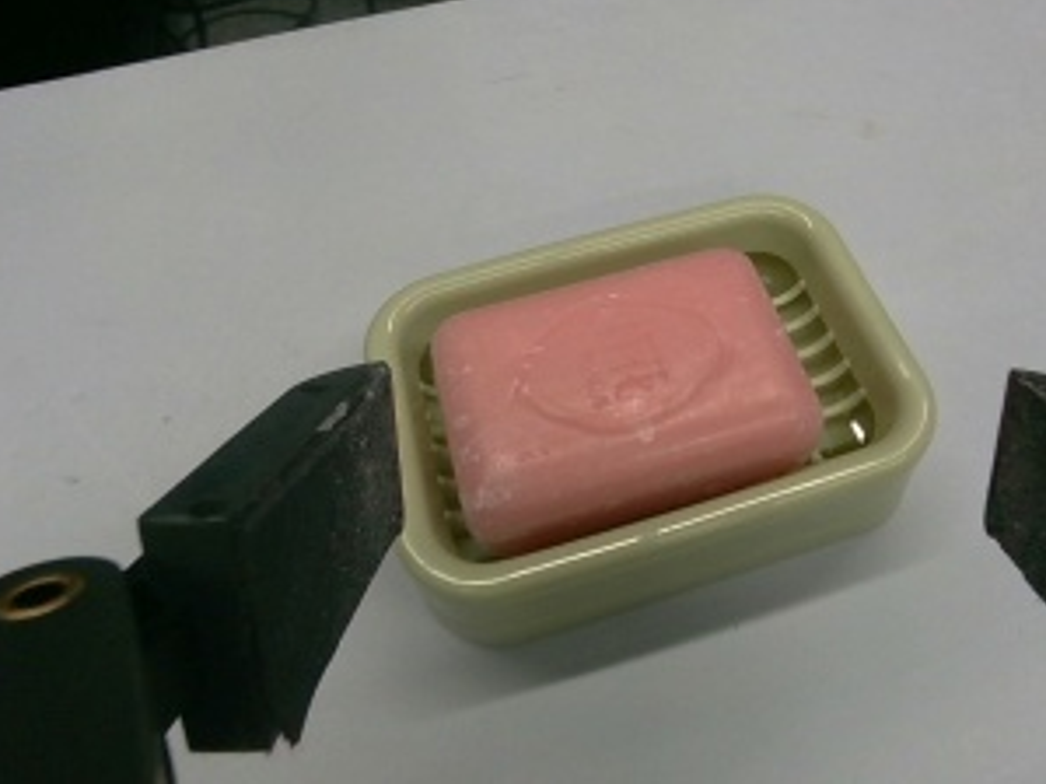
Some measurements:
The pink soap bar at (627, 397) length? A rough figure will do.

~0.07 meters.

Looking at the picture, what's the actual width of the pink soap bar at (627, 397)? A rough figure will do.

~0.05 meters.

